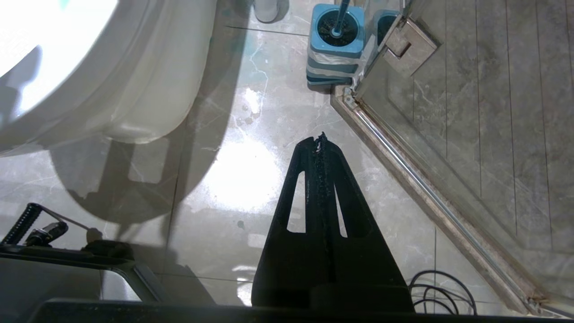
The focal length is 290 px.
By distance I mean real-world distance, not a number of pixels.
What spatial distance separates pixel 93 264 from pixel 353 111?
1.756 feet

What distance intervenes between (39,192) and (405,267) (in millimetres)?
800

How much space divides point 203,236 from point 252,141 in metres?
0.23

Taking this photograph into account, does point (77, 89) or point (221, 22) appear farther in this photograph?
point (221, 22)

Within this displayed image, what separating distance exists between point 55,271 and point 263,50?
1.933 ft

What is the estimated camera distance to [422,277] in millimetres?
604

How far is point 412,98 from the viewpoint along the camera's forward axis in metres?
0.49

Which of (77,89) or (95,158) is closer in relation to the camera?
(77,89)

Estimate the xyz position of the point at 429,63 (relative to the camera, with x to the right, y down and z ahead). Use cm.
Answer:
(20.9, -15.3, 43.8)

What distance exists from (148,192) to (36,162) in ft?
0.85

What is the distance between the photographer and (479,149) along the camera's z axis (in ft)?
1.56

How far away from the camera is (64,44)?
0.639 ft

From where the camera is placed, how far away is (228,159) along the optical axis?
25.69 inches

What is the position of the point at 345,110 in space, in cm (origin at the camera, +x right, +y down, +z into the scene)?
(12.1, -11.9, 64.0)

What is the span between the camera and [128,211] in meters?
0.62

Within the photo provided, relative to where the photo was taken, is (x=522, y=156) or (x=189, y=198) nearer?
(x=522, y=156)

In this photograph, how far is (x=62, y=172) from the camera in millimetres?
634

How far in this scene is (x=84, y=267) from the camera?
1.241ft

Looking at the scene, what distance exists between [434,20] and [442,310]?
536 millimetres

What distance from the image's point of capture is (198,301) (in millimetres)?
581

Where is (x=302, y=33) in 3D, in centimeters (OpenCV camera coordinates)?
(3.0, -32.8, 72.9)

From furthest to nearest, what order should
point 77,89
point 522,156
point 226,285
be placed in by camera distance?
point 226,285
point 522,156
point 77,89

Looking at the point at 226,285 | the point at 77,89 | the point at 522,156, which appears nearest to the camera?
the point at 77,89
